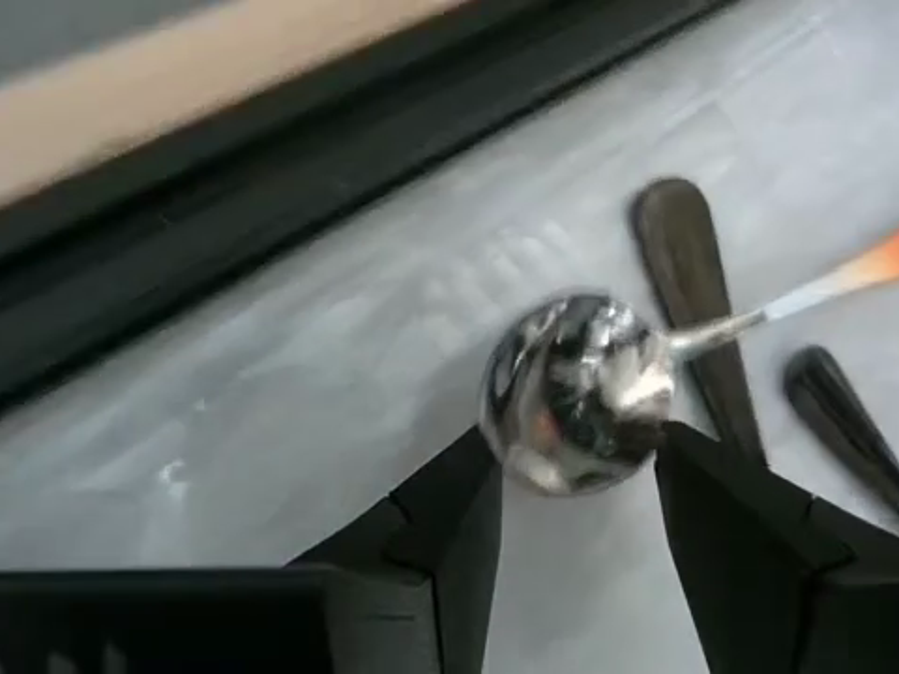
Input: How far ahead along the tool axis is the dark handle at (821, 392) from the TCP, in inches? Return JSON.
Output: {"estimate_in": 1.3}
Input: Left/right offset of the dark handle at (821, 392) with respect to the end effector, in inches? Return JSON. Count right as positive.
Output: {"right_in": 2.3}
